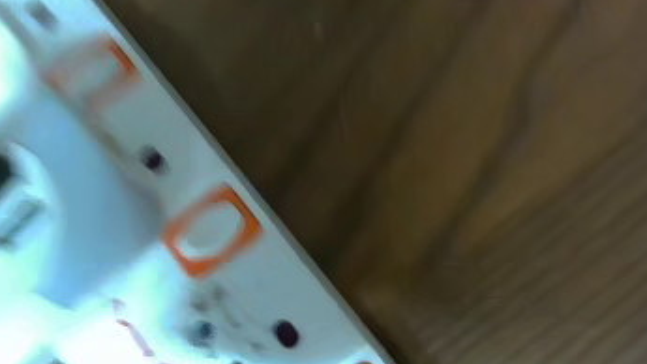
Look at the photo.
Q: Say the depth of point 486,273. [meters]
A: 0.155 m.
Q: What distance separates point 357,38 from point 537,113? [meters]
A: 0.048 m.
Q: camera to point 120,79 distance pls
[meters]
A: 0.156 m.
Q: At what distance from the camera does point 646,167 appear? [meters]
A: 0.153 m.
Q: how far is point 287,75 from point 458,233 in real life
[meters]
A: 0.061 m.
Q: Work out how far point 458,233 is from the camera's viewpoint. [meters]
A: 0.157 m.
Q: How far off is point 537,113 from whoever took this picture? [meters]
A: 0.159 m.
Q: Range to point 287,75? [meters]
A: 0.170 m.
